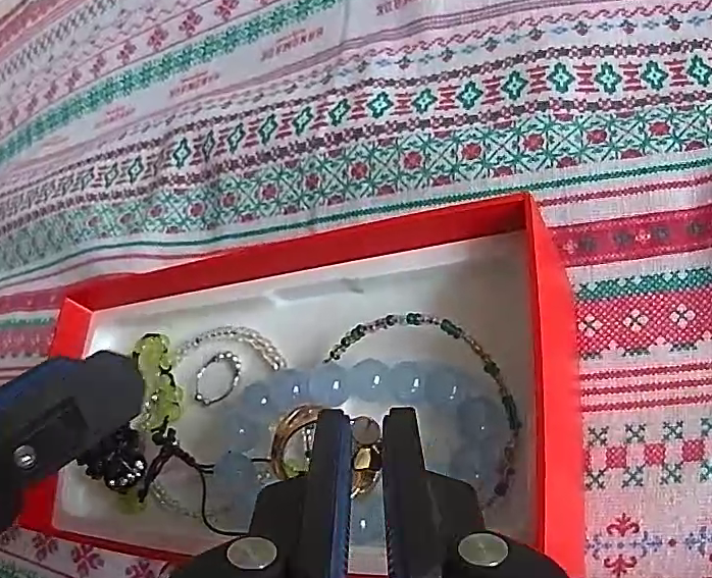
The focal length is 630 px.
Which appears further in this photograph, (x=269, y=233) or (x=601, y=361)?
(x=269, y=233)

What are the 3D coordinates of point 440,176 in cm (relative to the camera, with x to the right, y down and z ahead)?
(3.0, -4.0, 22.1)

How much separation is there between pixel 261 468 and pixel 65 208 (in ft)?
0.740

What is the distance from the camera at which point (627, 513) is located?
0.156 meters

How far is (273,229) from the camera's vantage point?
10.19 inches

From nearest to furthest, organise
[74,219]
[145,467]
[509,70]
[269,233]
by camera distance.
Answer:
[145,467], [509,70], [269,233], [74,219]

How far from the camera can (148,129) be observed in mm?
327

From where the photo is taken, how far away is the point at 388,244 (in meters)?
0.176

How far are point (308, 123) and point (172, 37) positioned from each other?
175mm

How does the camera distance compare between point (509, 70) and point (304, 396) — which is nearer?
point (304, 396)

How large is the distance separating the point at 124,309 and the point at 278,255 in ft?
0.260

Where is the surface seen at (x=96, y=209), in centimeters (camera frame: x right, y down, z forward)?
(-13.9, -4.2, 31.3)

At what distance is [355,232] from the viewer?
17.5 centimetres

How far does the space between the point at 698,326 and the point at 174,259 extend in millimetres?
221

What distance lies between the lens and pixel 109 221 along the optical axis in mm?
304

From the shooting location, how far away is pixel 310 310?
0.633 ft

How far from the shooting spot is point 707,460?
5.88 inches

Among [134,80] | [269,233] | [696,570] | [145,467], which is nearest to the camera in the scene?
[696,570]

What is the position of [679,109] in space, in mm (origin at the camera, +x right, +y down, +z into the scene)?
(113, -62, 192)

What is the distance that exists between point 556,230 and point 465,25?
11.3 cm

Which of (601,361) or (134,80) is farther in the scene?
(134,80)

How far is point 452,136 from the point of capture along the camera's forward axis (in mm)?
225

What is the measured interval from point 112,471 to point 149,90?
26.6 cm
